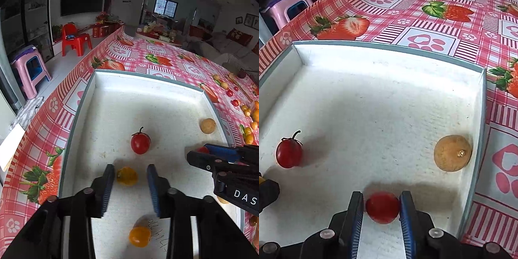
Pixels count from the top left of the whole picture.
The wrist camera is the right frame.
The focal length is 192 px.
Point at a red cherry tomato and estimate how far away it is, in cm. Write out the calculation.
Position in the image: (383, 207)
Endpoints: (371, 194), (395, 218)
Apparent span = sqrt((395 - 371)^2 + (218 - 194)^2) = 34 px
Actual span ≈ 2.1 cm
Distance = focal length * actual span / apparent span = 192 * 2.1 / 34 = 11.9 cm
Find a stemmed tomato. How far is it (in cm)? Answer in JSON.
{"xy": [288, 152], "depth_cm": 13.6}
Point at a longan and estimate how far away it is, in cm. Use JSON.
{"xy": [453, 153], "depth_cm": 11.5}
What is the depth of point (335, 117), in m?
0.17
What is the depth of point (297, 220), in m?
0.13
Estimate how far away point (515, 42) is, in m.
0.19
